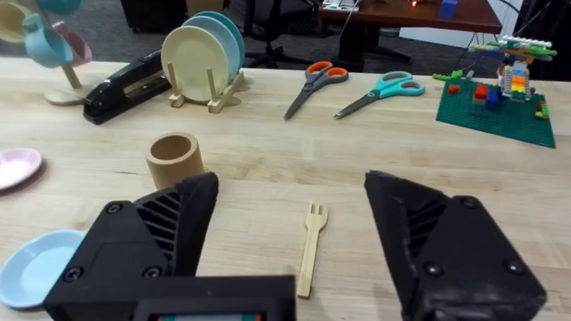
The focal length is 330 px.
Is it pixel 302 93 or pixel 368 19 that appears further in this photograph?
pixel 368 19

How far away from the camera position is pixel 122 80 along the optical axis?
20.09 inches

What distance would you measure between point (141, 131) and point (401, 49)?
8.658 ft

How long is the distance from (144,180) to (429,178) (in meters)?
0.355

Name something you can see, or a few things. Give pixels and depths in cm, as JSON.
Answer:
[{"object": "cup", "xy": [175, 160], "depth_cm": 34.7}, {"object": "fork", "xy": [311, 248], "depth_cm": 32.7}]

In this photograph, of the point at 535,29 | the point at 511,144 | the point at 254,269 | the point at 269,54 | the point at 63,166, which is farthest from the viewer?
the point at 269,54

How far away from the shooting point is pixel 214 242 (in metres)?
0.336

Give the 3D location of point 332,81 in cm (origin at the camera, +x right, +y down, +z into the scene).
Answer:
(7.8, -13.6, 59.8)

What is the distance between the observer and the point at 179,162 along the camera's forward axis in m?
0.347

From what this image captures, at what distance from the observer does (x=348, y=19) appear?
126.2cm

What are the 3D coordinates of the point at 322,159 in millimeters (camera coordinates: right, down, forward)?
(44, 4, 437)

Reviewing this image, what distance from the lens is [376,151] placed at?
45.1cm

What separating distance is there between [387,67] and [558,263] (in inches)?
90.96

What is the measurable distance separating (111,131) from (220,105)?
0.166 meters

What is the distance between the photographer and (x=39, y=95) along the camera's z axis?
1.843 ft

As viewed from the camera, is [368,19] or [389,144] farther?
[368,19]

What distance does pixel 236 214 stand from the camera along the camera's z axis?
0.365 meters

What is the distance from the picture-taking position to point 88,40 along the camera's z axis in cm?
295.5
